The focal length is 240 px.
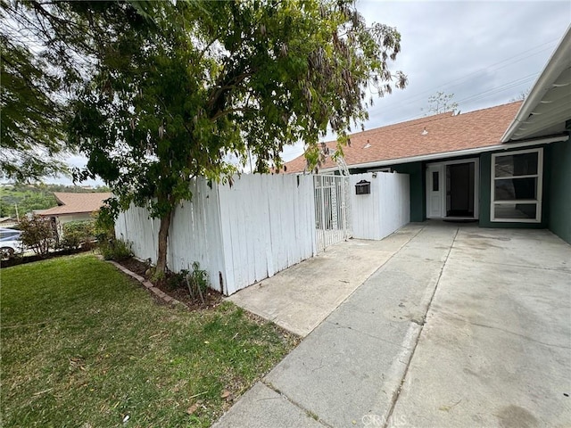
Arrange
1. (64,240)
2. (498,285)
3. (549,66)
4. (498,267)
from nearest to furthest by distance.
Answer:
(549,66), (498,285), (498,267), (64,240)

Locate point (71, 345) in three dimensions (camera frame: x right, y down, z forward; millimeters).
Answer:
(-2405, 1481, 2730)

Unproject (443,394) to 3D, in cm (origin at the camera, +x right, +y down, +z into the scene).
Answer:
(117, 133, 179)

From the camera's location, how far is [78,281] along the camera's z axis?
509cm

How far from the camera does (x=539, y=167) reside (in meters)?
7.04

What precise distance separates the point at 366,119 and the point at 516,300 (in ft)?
11.2

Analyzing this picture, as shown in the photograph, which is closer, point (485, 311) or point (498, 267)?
point (485, 311)

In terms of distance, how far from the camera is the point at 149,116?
284 centimetres

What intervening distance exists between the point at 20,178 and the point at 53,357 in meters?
4.78

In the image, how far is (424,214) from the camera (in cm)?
997

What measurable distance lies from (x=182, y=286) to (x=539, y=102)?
6.50 metres

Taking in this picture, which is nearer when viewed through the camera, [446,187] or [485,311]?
[485,311]

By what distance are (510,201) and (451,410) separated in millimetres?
8568

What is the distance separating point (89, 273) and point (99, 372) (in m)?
4.40

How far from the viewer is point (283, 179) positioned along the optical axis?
15.1ft

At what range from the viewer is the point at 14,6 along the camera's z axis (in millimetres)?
2738

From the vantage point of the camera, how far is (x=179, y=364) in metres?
2.27

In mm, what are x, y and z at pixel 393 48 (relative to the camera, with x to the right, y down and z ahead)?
(1684, -2571, 3770)

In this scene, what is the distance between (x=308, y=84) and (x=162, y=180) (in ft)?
7.96

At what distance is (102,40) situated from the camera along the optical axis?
3.10 m

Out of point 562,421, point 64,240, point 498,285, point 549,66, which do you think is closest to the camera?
point 562,421

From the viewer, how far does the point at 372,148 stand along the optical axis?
10867 mm
